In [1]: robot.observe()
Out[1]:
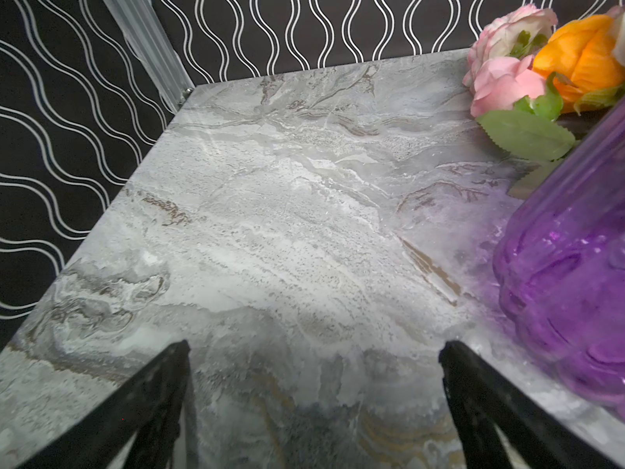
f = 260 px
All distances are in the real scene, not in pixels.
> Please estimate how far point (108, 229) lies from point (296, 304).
198 mm.
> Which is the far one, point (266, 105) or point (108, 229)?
Point (266, 105).
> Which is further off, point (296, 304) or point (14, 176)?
Point (14, 176).
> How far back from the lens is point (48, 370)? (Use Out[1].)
178 mm.
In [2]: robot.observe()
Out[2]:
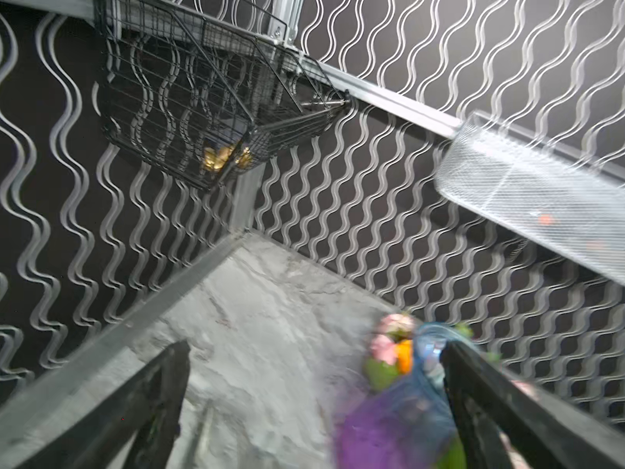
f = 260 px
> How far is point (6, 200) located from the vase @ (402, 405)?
418 mm.
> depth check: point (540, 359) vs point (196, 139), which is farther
Point (540, 359).
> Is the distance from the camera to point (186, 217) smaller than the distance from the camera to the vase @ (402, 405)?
Nope.
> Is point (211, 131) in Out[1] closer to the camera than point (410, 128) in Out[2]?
Yep.
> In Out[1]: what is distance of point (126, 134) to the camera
358 mm.
